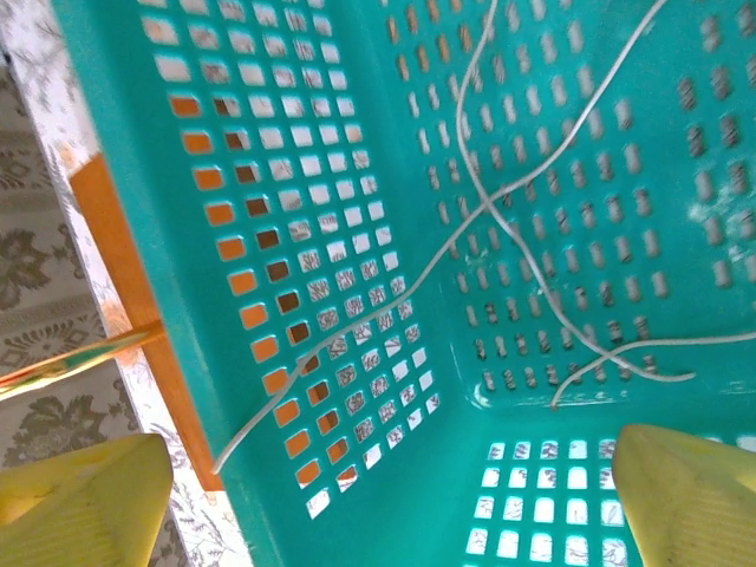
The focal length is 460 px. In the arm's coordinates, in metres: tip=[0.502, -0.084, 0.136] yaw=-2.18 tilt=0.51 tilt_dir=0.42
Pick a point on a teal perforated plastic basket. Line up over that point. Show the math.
Teal perforated plastic basket: pixel (292, 180)
Going straight down, the gripper lands at: (502, 318)
Gap right in the image ≈ -0.060 m
Gap up in the image ≈ 0.057 m
Image right, in the arm's axes = (cos(yaw), sin(yaw)) = (cos(-2.18), sin(-2.18)) = (-0.572, -0.820)
Image up, in the arm's axes = (-sin(yaw), cos(yaw)) = (0.820, -0.572)
Move = gap right × image right + gap up × image up = -0.060 × (-0.572, -0.820) + 0.057 × (0.820, -0.572) = (0.081, 0.017) m
New position = tip + move = (0.502, -0.084) + (0.081, 0.017) = (0.583, -0.067) m
Distance to move = √(0.081² + 0.017²) = 0.083 m
Lined up before the move (within 0.02 m)? 0.083 ≥ 0.02, so no
